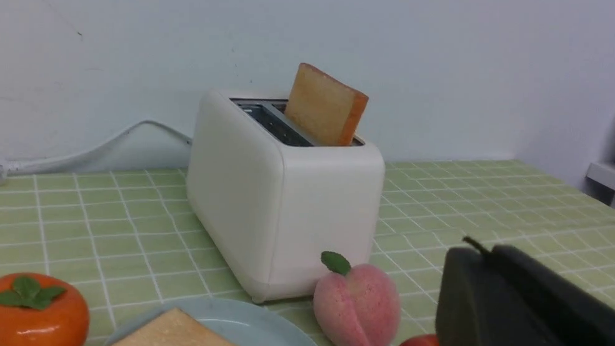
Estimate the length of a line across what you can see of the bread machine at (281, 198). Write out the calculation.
True size ~ 16.6 cm
Edges: (264, 301), (292, 135)
Size in pixels = sqrt((292 - 264)**2 + (301 - 135)**2) = 168 px
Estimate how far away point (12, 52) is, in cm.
69.2
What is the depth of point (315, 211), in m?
0.51
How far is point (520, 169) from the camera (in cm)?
116.9
